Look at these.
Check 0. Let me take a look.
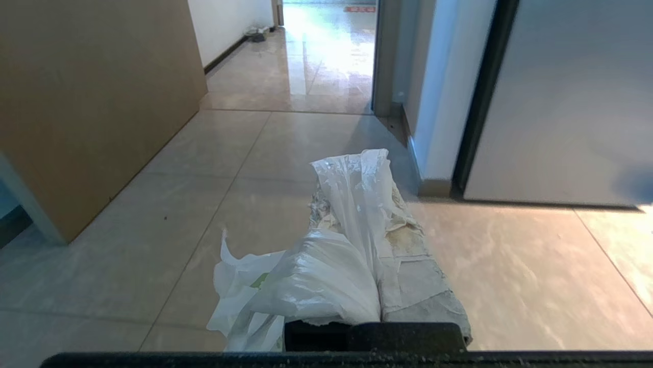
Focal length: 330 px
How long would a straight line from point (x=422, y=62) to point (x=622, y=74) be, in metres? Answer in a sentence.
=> Taking depth into account, point (x=422, y=62) and point (x=622, y=74) are 0.618 m apart.
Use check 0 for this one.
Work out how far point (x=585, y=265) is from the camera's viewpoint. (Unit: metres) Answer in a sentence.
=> The estimated depth of point (x=585, y=265) from the camera is 0.959 m.
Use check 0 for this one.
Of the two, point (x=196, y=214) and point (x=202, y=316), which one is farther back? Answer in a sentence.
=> Out of point (x=196, y=214) and point (x=202, y=316), the one further from the camera is point (x=196, y=214).
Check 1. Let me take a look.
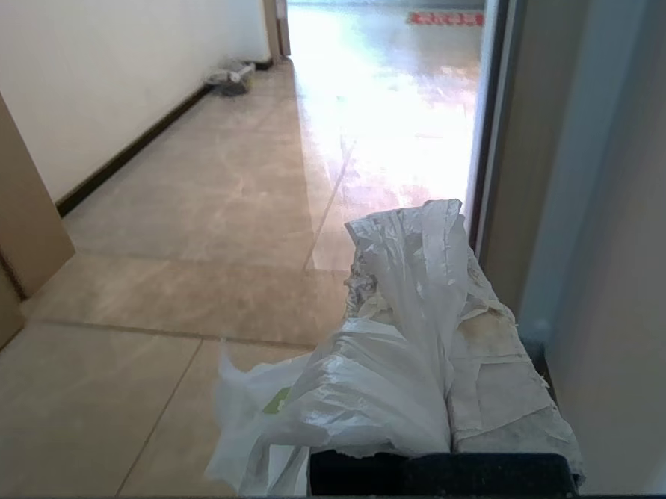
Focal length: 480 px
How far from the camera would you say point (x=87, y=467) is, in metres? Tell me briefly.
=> Point (x=87, y=467) is at a depth of 0.835 m.
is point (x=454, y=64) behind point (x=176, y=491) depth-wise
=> yes
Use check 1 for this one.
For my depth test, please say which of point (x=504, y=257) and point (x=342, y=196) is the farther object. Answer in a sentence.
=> Given point (x=504, y=257) and point (x=342, y=196), the farther one from the lens is point (x=342, y=196).
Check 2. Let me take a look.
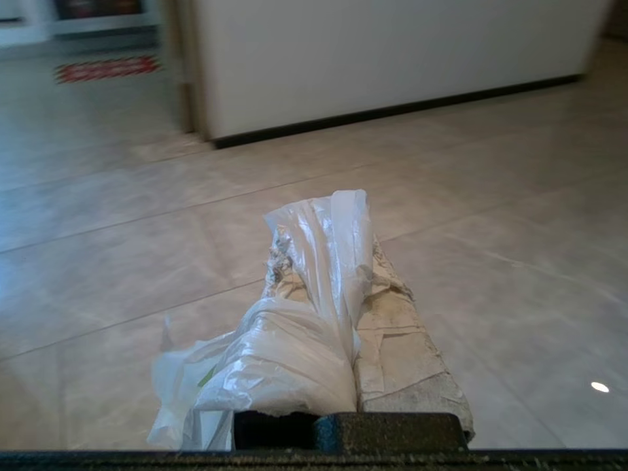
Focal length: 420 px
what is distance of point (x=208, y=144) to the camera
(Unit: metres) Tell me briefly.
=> Point (x=208, y=144) has a depth from the camera of 1.728 m.
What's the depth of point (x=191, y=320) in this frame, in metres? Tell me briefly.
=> The camera's distance to point (x=191, y=320) comes out to 0.980 m.
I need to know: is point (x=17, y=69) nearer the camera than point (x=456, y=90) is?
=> no
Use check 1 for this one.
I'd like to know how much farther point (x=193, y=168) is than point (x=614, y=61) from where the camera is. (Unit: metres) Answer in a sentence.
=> Compared with point (x=614, y=61), point (x=193, y=168) is farther from the lens by 1.118 m.
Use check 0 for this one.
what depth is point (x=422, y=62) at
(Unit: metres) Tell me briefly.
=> The depth of point (x=422, y=62) is 1.292 m.
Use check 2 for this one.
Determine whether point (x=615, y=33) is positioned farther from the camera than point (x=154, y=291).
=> yes
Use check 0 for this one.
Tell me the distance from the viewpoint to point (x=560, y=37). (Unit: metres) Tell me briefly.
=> The distance from the camera to point (x=560, y=37) is 0.843 m.
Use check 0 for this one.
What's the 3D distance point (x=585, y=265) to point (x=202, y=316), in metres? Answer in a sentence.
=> In the real scene, point (x=585, y=265) and point (x=202, y=316) are separated by 1.086 m, point to point.
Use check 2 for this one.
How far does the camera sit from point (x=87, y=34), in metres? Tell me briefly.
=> The camera's distance to point (x=87, y=34) comes out to 2.833 m.
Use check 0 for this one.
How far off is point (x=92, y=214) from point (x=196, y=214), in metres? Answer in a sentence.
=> Point (x=92, y=214) lies at a distance from point (x=196, y=214) of about 0.346 m.
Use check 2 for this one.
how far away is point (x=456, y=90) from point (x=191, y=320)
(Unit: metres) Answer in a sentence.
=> Taking depth into account, point (x=191, y=320) and point (x=456, y=90) are 1.779 m apart.
